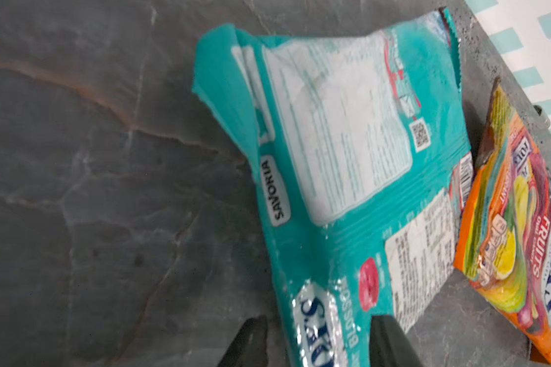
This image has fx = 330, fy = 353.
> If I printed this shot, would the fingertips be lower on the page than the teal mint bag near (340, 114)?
Yes.
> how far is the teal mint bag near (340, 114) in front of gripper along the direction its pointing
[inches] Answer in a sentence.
Ignoring sideways offset, the teal mint bag near (340, 114) is ahead of the fingertips along the tool axis by 1.8 inches.
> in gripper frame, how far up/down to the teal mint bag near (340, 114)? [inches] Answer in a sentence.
The up/down offset of the teal mint bag near (340, 114) from the tool axis, in the gripper's frame, is 1.8 inches up.
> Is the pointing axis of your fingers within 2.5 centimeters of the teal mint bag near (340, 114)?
no
